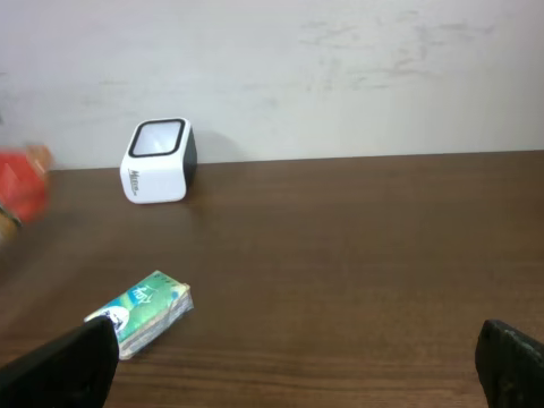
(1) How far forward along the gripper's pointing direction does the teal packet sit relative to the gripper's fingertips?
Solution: 16.7 cm.
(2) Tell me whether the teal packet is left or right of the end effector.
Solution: Left.
